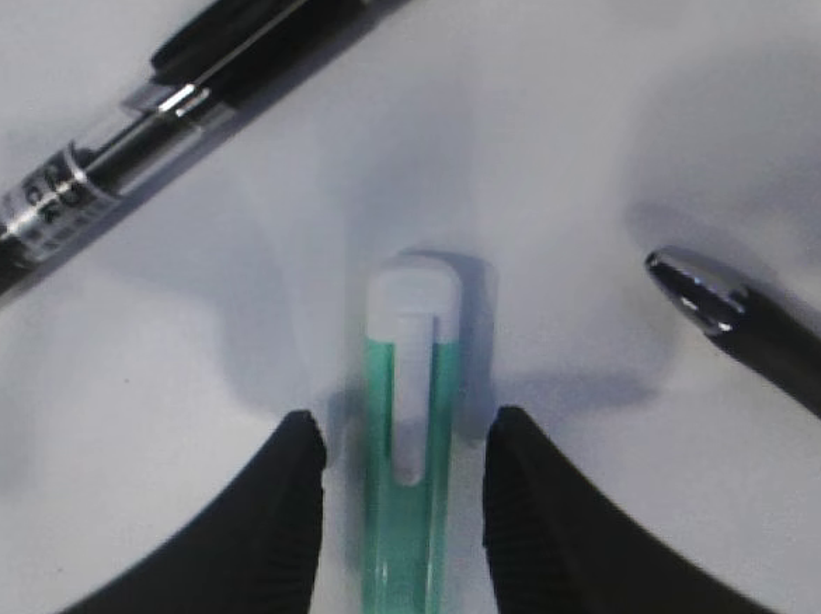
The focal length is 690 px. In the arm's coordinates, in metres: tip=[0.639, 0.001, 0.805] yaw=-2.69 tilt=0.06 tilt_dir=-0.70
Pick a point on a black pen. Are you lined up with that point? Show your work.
Black pen: at (272, 23)
Spot straight below the gripper: (398, 428)
Offset right in the image ≈ -0.019 m
Offset up in the image ≈ 0.066 m
Image right, in the arm's axes = (cos(yaw), sin(yaw)) = (cos(-2.69), sin(-2.69)) = (-0.900, -0.436)
Image up, in the arm's axes = (-sin(yaw), cos(yaw)) = (0.436, -0.900)
Move = offset right · image right + offset up · image up = -0.019 · (-0.900, -0.436) + 0.066 · (0.436, -0.900) = (0.046, -0.051) m
Target = tip + move = (0.639, 0.001) + (0.046, -0.051) = (0.685, -0.050) m
Length of the move = √(0.046² + (-0.051)²) = 0.069 m
Lined up (within 0.02 m)? 0.069 ≥ 0.02, so no
